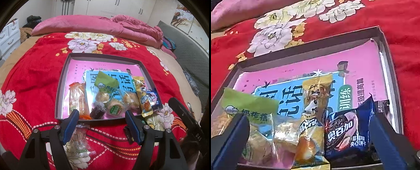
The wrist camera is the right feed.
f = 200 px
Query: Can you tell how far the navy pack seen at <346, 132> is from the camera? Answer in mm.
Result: Around 177 millimetres.
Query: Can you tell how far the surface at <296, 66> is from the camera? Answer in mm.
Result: Around 355 millimetres.
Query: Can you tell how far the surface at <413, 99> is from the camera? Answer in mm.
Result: Around 213 millimetres.
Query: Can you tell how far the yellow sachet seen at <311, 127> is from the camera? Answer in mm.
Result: Around 184 millimetres.
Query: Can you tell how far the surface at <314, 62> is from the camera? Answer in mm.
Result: Around 343 millimetres.
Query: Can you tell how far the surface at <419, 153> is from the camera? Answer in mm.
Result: Around 79 millimetres.
